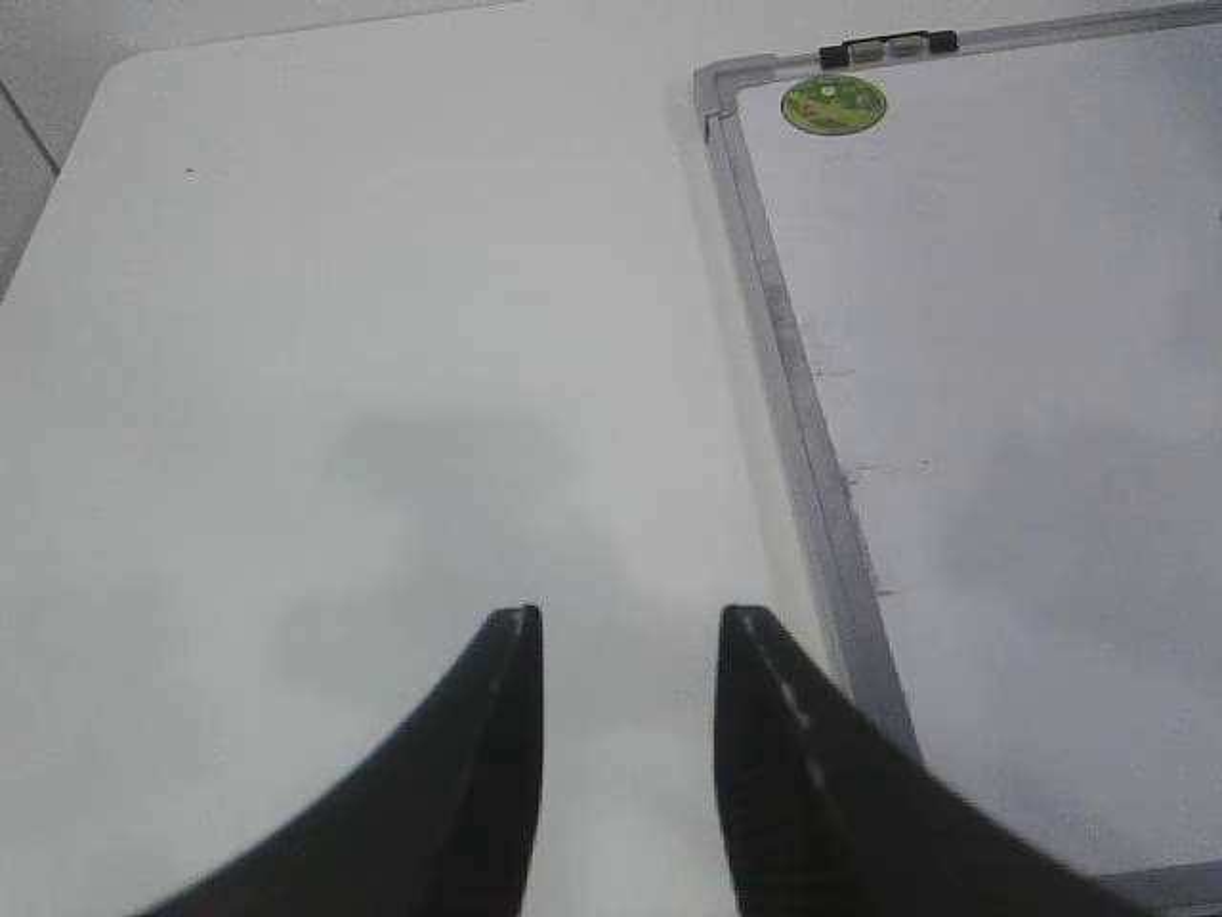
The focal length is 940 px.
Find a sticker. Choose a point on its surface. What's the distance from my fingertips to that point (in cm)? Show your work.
Where the fingertips would meet: pixel (632, 704), depth ≈ 12.0 cm
Sticker: pixel (833, 106), depth ≈ 54.0 cm
Forward = object depth − fingertip depth = 54.0 − 12.0 = 42.0 cm
Right of the fingertips ≈ 12.5 cm
Down from the fingertips ≈ -21.9 cm
Straight-line distance = √(forward² + right² + down²) = √(42.0² + 12.5² + (-21.9)²) = 49.0 cm
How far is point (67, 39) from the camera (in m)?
0.617
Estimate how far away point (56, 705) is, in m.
0.342
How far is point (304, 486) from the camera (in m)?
0.399
